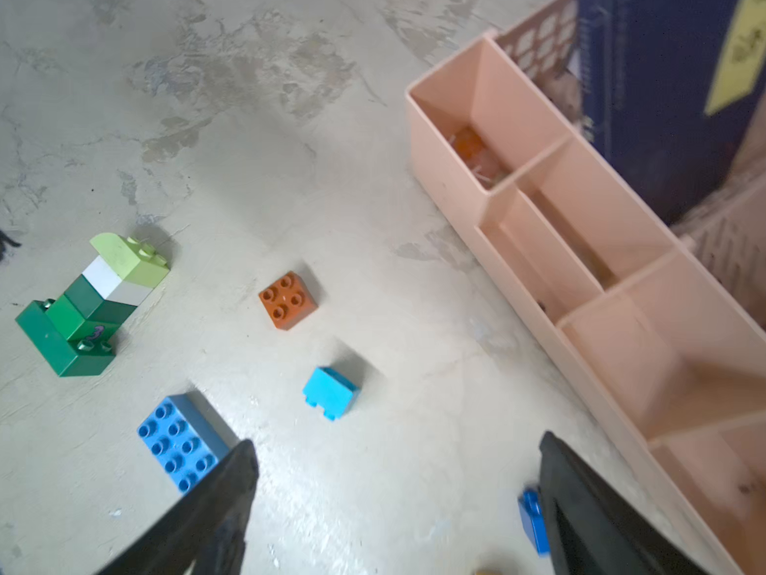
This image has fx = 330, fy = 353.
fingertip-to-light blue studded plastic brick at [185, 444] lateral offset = 0.154 metres left
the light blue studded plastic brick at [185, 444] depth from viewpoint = 0.238 metres
